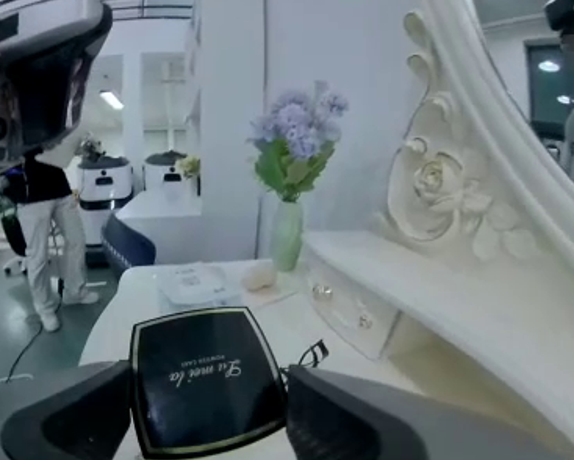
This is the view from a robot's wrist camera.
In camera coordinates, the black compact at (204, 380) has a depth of 0.088 m.
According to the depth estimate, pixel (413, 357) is 0.254 m from the camera.
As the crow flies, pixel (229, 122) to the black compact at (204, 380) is 0.901 m.
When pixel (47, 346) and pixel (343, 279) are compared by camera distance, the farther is pixel (47, 346).
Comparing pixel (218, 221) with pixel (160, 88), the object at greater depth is pixel (160, 88).
